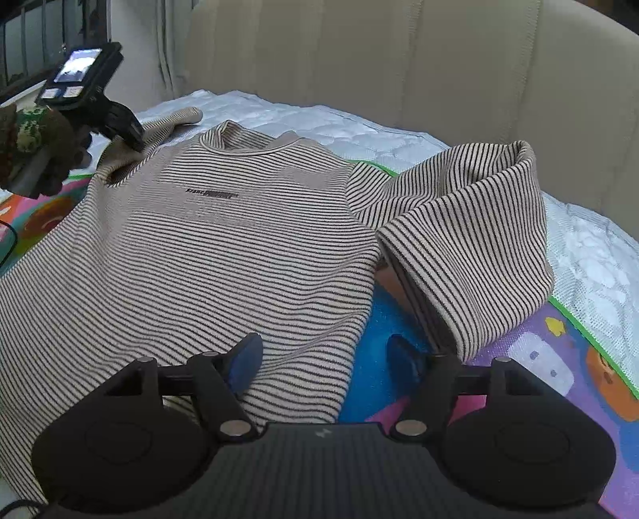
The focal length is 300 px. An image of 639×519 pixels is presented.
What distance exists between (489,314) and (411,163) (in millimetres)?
258

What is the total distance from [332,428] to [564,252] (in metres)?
0.301

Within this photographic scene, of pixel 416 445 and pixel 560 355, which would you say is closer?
pixel 416 445

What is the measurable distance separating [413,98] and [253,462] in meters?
0.502

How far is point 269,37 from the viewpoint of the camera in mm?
494

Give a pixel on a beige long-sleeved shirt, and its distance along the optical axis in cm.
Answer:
[224, 256], 19.9 cm

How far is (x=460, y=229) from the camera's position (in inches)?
6.10

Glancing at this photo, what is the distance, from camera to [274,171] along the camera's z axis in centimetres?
27.5

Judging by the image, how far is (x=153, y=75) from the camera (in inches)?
46.87

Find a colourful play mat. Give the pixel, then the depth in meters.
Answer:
(539,359), 0.135 meters

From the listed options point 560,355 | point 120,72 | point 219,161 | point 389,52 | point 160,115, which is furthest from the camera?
point 120,72

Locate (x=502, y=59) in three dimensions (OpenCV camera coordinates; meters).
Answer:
(0.250, -0.300, 0.280)

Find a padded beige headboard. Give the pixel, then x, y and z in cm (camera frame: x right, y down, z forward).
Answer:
(399, 68), at (12.2, -33.0, 38.7)

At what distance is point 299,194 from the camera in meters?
0.250

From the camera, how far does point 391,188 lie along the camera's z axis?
261mm

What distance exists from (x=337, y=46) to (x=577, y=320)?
0.546 metres

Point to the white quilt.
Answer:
[591,256]

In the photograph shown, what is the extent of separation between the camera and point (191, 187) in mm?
263

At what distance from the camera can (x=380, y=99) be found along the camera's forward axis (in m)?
0.439

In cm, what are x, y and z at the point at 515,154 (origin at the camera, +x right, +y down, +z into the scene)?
(13.6, -8.4, 16.7)

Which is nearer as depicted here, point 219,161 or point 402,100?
point 219,161
